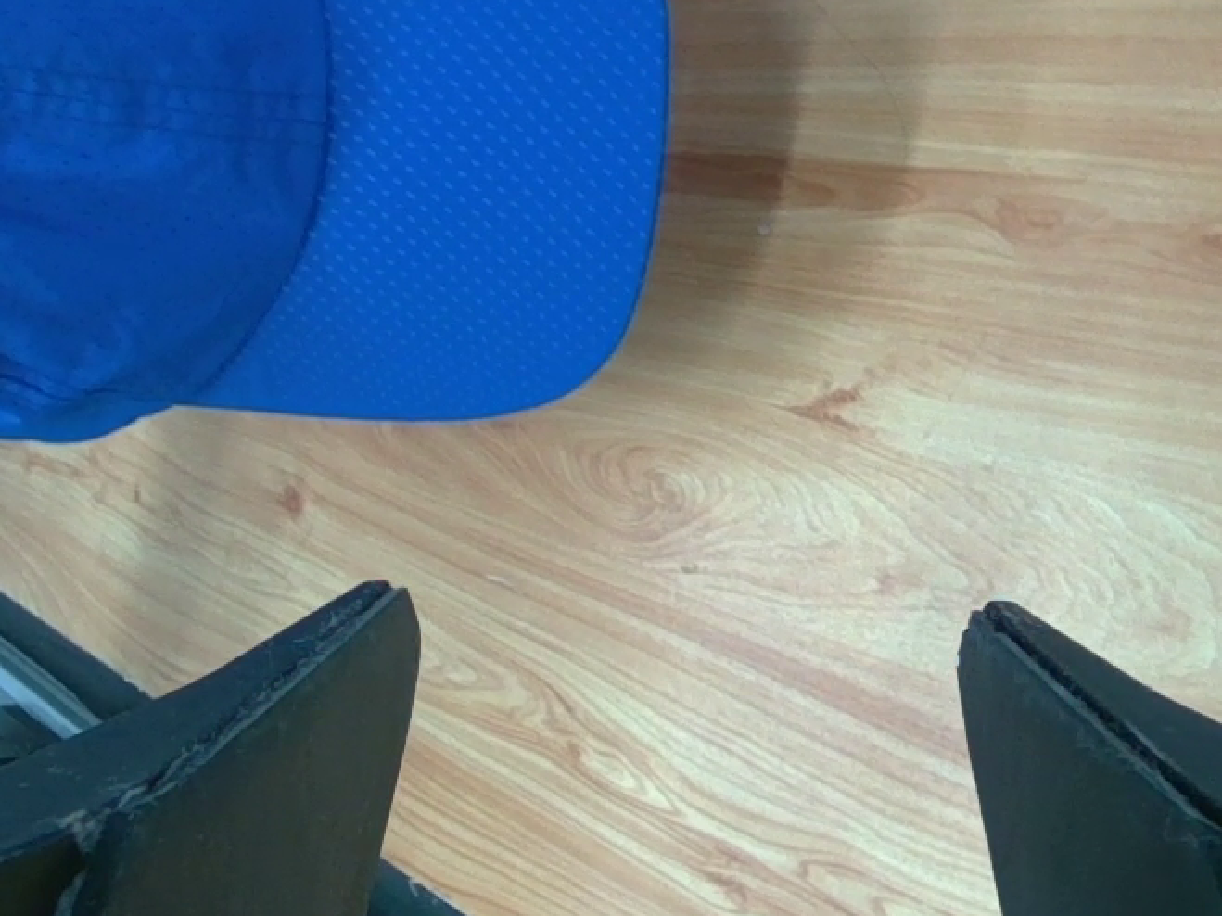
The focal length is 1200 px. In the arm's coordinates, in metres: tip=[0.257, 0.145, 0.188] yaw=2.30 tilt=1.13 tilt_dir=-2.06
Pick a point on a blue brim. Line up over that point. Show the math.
Blue brim: pixel (462, 295)
Going straight down, the gripper lands at: (1125, 628)
Error right in the picture ≈ -0.135 m
Error up in the picture ≈ 0.086 m
Picture right, in the arm's axes = (cos(yaw), sin(yaw)) = (cos(2.30), sin(2.30)) = (-0.666, 0.746)
Picture up, in the arm's axes = (-sin(yaw), cos(yaw)) = (-0.746, -0.666)
Move = error right · picture right + error up · picture up = -0.135 · (-0.666, 0.746) + 0.086 · (-0.746, -0.666) = (0.026, -0.158) m
New position = tip + move = (0.257, 0.145) + (0.026, -0.158) = (0.283, -0.013) m
Distance to move = √(0.026² + (-0.158)²) = 0.160 m
Lined up to begin with (within 0.02 m)? 0.160 ≥ 0.02, so no
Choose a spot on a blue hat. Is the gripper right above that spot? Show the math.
Blue hat: pixel (99, 119)
Going straight down, the gripper lands at: (1125, 628)
Error right in the picture ≈ -0.159 m
Error up in the picture ≈ 0.111 m
Picture right, in the arm's axes = (cos(yaw), sin(yaw)) = (cos(2.30), sin(2.30)) = (-0.666, 0.746)
Picture up, in the arm's axes = (-sin(yaw), cos(yaw)) = (-0.746, -0.666)
Move = error right · picture right + error up · picture up = -0.159 · (-0.666, 0.746) + 0.111 · (-0.746, -0.666) = (0.023, -0.193) m
New position = tip + move = (0.257, 0.145) + (0.023, -0.193) = (0.280, -0.048) m
Distance to move = √(0.023² + (-0.193)²) = 0.194 m
Lined up (within 0.02 m)? 0.194 ≥ 0.02, so no
